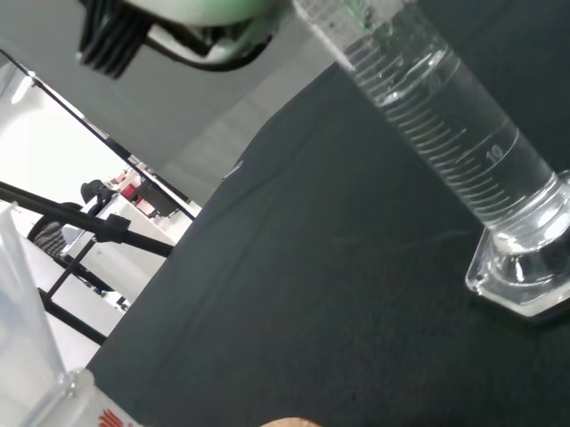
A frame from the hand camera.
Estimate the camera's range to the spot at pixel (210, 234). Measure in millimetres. Roughly 605 mm.
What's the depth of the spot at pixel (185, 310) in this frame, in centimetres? It's about 45.8 cm away.
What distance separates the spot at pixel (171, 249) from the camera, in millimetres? Depth: 744 mm.
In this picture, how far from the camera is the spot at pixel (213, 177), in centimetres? It's 227.1 cm away.
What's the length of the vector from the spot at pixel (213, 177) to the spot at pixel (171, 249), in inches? Around 60.9 in, point to point.
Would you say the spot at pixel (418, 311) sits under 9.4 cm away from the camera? no
